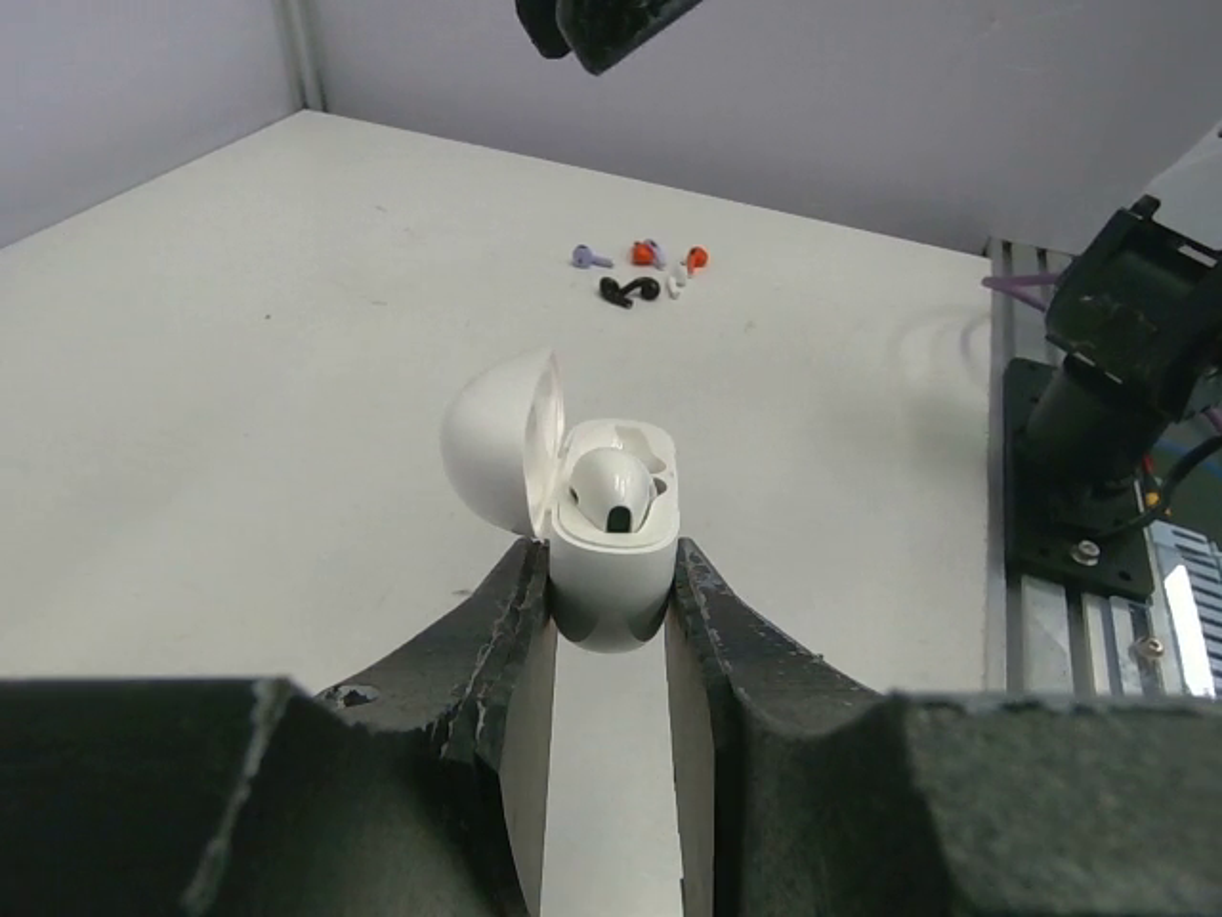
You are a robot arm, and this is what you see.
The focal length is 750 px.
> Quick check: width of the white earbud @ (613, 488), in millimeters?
14 millimeters.
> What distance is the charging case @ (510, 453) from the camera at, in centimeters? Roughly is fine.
11 centimeters.
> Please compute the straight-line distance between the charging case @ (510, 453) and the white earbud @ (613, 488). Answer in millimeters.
17 millimeters.
